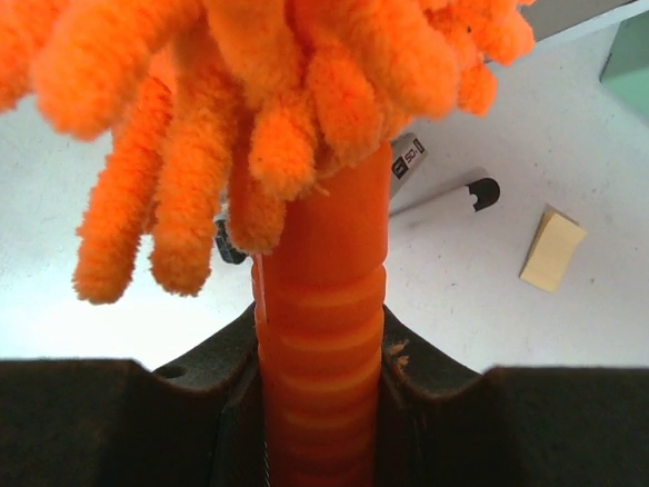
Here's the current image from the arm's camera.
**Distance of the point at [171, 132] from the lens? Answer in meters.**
Roughly 0.061 meters from the viewpoint.

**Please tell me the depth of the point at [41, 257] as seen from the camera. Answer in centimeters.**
That's 32.3 centimeters.

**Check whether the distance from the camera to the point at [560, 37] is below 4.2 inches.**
nope

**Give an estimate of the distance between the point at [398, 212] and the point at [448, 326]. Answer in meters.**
About 0.128 meters, straight-line.

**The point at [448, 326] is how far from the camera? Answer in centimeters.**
I'd say 43.6 centimeters.

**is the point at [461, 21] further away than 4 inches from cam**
nope

